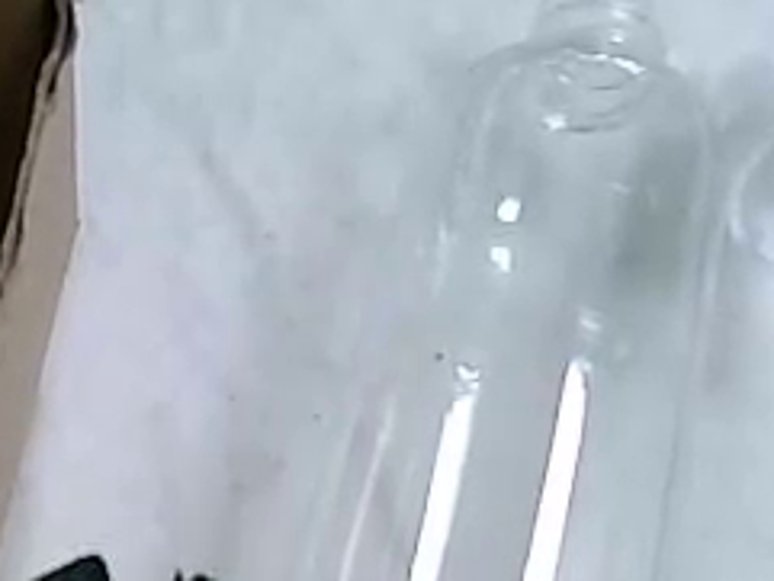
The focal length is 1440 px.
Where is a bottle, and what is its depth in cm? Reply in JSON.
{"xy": [480, 563], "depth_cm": 19.6}
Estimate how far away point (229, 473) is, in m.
0.200
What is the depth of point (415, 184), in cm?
22.4
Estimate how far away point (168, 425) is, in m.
0.203
